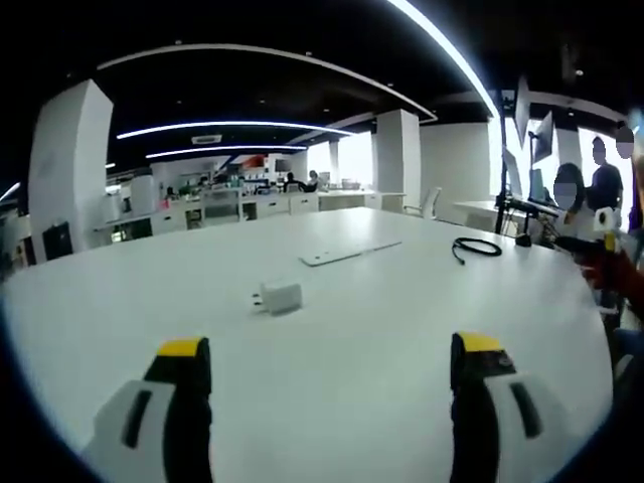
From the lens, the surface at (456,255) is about 44.8 centimeters away.
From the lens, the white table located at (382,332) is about 22.7 centimeters away.
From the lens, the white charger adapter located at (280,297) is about 25.9 centimeters away.
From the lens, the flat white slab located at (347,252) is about 49.5 centimeters away.
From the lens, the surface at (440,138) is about 451.3 centimeters away.
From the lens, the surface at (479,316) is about 22.8 centimeters away.
